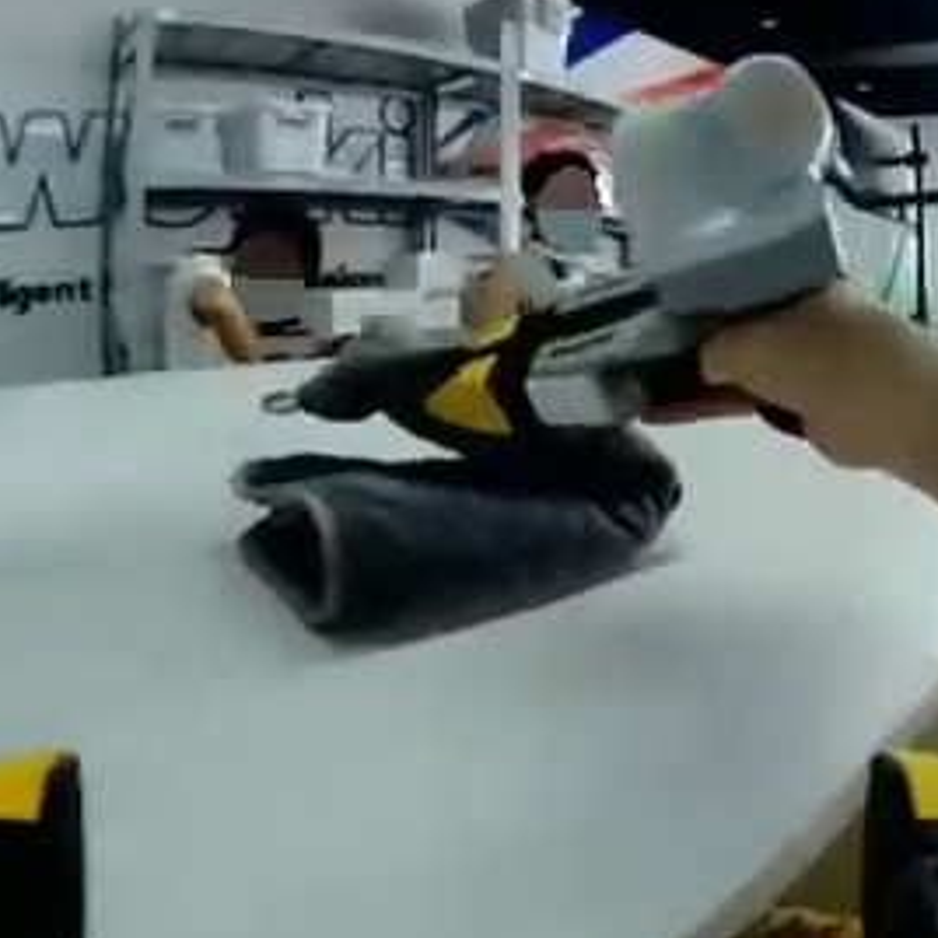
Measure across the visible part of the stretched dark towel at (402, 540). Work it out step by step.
Actual size ≈ 21.7 cm
Opposite edges: (248, 553), (667, 519)
Apparent size = √((667 - 248)² + (553 - 519)²) = 420 px
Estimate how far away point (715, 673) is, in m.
0.26
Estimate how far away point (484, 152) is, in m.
3.72
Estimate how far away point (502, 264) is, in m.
2.16
